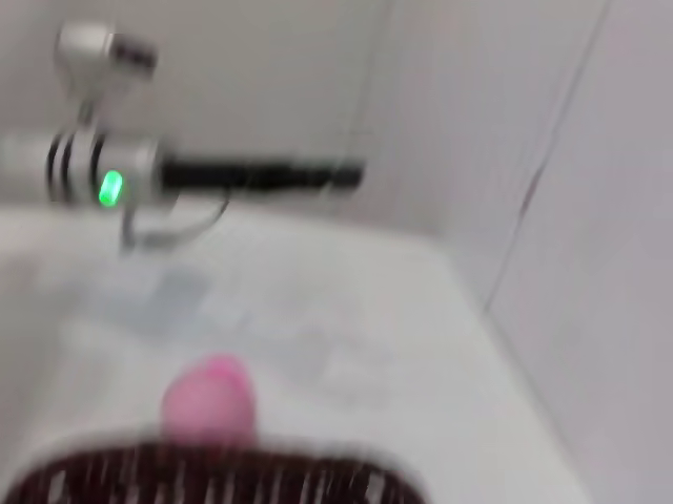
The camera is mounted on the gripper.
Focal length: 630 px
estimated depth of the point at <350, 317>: 64 cm
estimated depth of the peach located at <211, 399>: 39 cm
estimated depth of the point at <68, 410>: 44 cm
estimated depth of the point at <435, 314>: 69 cm
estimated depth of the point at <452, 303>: 72 cm
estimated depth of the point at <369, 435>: 49 cm
